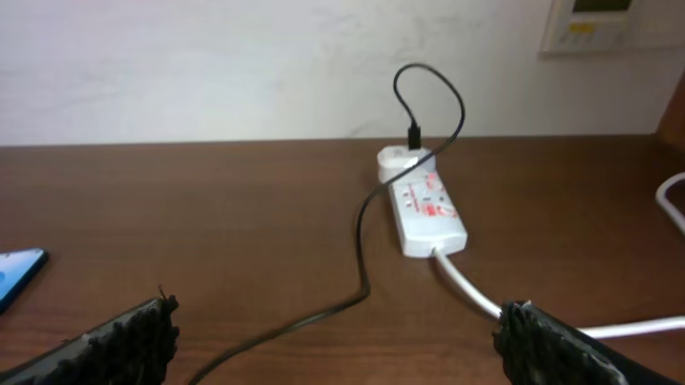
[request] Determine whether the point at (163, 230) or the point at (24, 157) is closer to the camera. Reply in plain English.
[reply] The point at (163, 230) sits closer.
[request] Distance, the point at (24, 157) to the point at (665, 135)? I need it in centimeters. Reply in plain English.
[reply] They're about 110.0 centimetres apart.
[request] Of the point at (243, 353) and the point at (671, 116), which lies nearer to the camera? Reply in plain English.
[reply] That would be the point at (243, 353).
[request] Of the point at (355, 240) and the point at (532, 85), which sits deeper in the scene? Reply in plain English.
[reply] It would be the point at (532, 85).
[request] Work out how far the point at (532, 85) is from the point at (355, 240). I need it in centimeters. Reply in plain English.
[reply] Somewhere around 41.7 centimetres.
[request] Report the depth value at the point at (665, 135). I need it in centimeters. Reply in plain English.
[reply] About 59.3 centimetres.
